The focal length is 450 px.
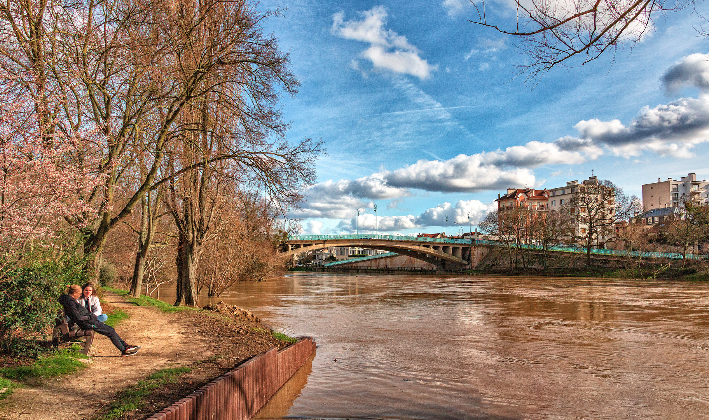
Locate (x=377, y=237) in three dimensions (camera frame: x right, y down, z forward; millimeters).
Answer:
(3766, 4474, 74312)

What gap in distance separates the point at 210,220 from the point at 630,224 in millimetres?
60936

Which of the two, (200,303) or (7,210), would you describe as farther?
(200,303)

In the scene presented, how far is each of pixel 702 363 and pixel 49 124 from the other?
14.0 m

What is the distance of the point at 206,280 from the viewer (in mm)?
28281

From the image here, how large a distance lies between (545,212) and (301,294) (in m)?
59.7

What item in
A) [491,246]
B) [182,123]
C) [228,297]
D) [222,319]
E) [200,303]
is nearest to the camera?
[222,319]

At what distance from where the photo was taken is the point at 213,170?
41.3 feet

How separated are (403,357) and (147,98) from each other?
910cm

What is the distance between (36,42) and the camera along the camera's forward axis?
9.10 metres

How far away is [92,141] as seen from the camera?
900 cm

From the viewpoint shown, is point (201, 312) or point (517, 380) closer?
point (517, 380)

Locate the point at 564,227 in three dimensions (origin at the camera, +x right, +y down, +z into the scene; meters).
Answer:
(31.16, 2.62, 66.56)

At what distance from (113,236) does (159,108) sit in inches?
486

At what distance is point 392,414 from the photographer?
6.91 meters

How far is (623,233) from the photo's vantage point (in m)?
58.3

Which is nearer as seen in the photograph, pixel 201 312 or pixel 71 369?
pixel 71 369

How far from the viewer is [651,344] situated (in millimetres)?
12594

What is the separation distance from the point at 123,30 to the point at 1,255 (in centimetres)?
677

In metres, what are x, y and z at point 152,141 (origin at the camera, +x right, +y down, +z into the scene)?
(-5.35, -1.81, 11.87)

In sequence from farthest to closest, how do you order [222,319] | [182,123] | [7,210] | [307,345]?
[182,123] → [222,319] → [307,345] → [7,210]

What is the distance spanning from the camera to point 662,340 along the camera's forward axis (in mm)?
13258

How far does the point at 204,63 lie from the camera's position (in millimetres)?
12070
